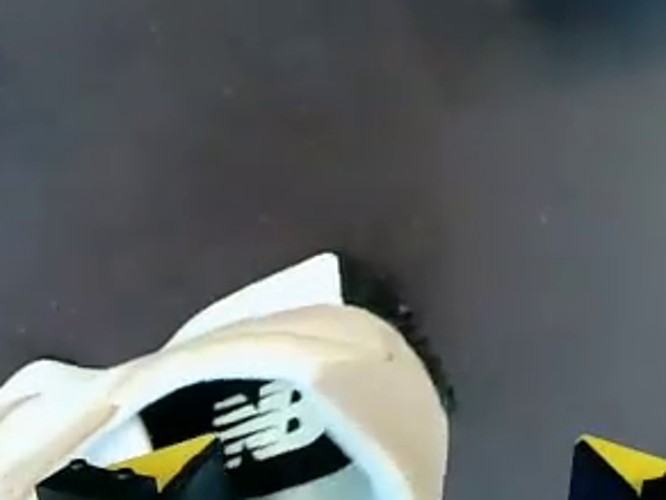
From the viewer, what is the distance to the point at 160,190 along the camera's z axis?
208mm

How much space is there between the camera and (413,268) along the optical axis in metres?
0.218

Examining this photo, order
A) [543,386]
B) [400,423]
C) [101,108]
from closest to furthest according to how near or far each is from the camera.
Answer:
1. [400,423]
2. [101,108]
3. [543,386]

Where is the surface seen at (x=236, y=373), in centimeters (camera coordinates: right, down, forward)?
(-2.7, 3.3, 12.7)

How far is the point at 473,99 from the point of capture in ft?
0.706

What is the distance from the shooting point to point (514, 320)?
0.223 meters

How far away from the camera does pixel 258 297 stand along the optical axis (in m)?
0.196

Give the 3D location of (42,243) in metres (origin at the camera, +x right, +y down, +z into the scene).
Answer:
(-0.143, -0.005, 0.205)

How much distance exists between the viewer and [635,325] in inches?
8.99

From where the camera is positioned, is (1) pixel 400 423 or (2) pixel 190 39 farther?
(2) pixel 190 39

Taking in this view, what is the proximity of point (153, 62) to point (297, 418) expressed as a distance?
0.557 feet

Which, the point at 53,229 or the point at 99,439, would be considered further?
the point at 53,229

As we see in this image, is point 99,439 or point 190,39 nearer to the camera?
point 99,439

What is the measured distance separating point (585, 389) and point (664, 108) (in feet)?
0.561

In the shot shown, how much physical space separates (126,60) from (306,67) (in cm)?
8.8

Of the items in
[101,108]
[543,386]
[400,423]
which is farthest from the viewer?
[543,386]

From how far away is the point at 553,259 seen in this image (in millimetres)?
222

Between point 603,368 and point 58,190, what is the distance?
0.297 metres

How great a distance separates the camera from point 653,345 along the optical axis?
9.07 inches

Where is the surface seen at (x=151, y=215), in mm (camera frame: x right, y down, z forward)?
(-83, -16, 208)

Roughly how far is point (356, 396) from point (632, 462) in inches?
2.67

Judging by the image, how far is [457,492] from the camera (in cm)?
22.6

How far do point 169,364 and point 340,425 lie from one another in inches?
2.14
